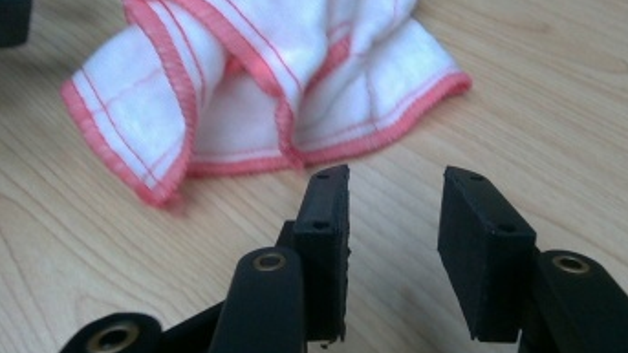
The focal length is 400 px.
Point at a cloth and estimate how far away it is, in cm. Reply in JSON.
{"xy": [271, 68], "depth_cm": 14.1}
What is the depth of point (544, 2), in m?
0.210
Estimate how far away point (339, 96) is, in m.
0.158
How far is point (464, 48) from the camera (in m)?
0.191
